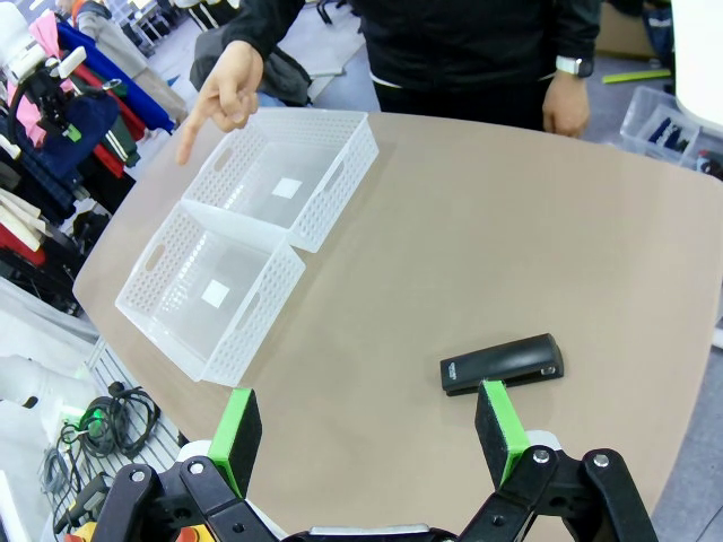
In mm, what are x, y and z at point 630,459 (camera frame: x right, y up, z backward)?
(247, -166, -295)

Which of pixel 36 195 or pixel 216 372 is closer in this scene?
pixel 216 372

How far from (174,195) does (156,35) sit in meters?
5.58

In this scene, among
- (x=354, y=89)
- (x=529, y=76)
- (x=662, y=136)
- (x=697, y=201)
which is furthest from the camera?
(x=354, y=89)

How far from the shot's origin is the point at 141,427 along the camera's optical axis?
740mm

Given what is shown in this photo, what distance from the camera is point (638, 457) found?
11.47 inches

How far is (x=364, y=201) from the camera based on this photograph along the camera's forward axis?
57.4cm

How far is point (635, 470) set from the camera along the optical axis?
0.944ft

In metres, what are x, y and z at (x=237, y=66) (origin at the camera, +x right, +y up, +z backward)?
(-0.151, 0.258, -0.435)

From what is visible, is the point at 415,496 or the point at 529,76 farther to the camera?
the point at 529,76

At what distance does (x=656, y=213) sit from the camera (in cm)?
38.4

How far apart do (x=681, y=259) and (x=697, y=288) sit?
38mm

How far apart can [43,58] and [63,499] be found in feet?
3.28

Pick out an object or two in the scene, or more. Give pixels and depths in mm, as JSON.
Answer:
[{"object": "stapler", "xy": [503, 361], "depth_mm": 353}]

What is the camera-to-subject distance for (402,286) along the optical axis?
484 millimetres

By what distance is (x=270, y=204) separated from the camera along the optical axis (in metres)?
0.66

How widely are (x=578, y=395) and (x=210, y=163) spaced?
664 mm

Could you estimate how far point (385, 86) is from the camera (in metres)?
0.73
